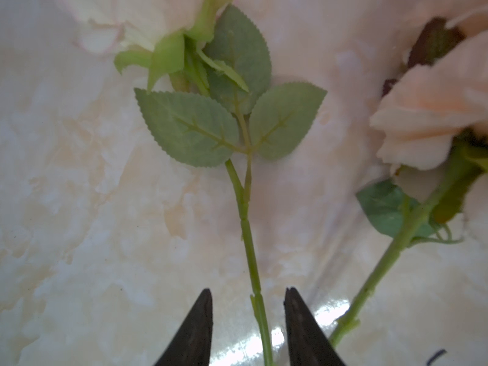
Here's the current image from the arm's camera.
- In a horizontally flipped copy of this photo, which side would the cream rose at (480, 88) be on compared with the cream bloom at (119, 23), right or left?
= left
- A person faces the camera. To push the cream rose at (480, 88) toward the green stem at (258, 305), which way should they slide it, their right or left?
= right
- If a torch held at the camera lights two identical objects, which ends up lit more strongly, the green stem at (258, 305) or the cream rose at (480, 88)?
= the cream rose
- If a bug swapped left and right in a detector, which object would it wrongly call the left one, the cream bloom at (119, 23) or the green stem at (258, 305)?
= the green stem
